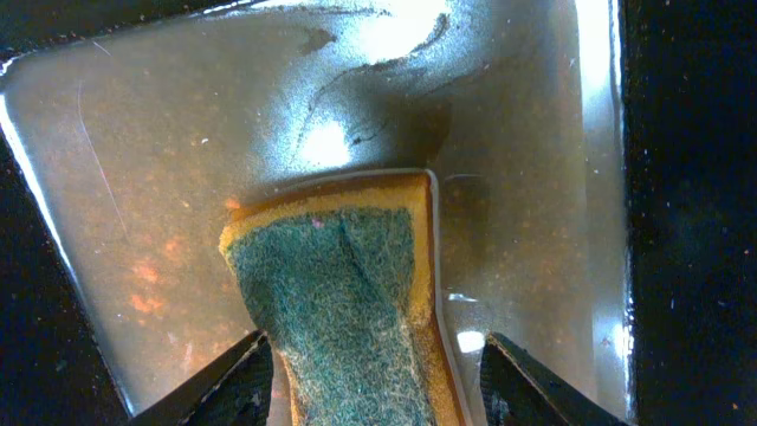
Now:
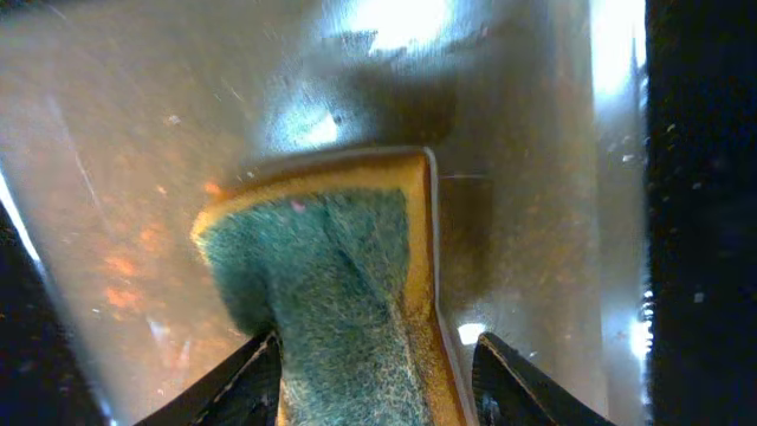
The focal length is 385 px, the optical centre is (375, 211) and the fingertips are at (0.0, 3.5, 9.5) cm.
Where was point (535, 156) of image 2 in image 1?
[527, 176]
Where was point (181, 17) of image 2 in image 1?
[209, 50]
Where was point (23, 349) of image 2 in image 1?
[59, 350]
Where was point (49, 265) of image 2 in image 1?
[80, 274]
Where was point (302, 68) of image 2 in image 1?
[322, 95]
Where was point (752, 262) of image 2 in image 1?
[714, 271]
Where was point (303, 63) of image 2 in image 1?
[323, 91]
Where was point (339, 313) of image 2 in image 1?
[352, 318]
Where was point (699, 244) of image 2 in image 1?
[672, 255]
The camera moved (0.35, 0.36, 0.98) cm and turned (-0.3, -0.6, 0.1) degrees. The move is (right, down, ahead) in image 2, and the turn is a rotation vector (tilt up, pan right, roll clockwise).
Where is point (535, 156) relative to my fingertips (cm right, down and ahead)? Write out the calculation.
In image 1: (527, 176)
Lens distortion: small
Without the rotation = (527, 176) rotated by (0.3, 0.6, -0.1) degrees = (532, 174)
Parallax in y = 174 - 156 = 18 px
Pixels from centre = 174 - 211 = -37 px
Depth = (focal length * move down - pixels from centre * move ahead) / parallax = (385 * 0.36 - (-37) * 0.98) / 18 = (138.6 - (-36.26)) / 18 = 174.86 / 18 = 9.7 cm
Right of the camera = (x - centre x) * depth / focal length = (535 - 375) * 9.7 / 385 = 4.0 cm
Down from the camera = (y - centre y) * depth / focal length = (156 - 211) * 9.7 / 385 = -1.4 cm
From the fingertips = (right, down, depth) - fingertips = (4.0, -1.4, 9.7) - (0.0, 3.5, 9.5) = (4.0, -4.9, 0.2) cm
Would the fingertips close on that exact spot? no
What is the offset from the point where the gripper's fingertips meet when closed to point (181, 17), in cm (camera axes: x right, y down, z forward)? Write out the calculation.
In image 1: (209, 50)
Lens distortion: small
Without the rotation = (209, 50) rotated by (0.3, 0.6, -0.1) degrees = (213, 49)
Parallax in x = 213 - 181 = 32 px
Pixels from centre = 213 - 375 = -162 px
Depth = (focal length * move right - pixels from centre * move ahead) / parallax = (385 * 0.35 - (-162) * 0.98) / 32 = (134.75 - (-158.76)) / 32 = 293.51 / 32 = 9.2 cm
Right of the camera = (x - centre x) * depth / focal length = (181 - 375) * 9.2 / 385 = -4.6 cm
Down from the camera = (y - centre y) * depth / focal length = (17 - 211) * 9.2 / 385 = -4.6 cm
From the fingertips = (right, down, depth) - fingertips = (-4.6, -4.6, 9.2) - (0.0, 3.5, 9.5) = (-4.6, -8.1, -0.3) cm
Would the fingertips close on that exact spot? no
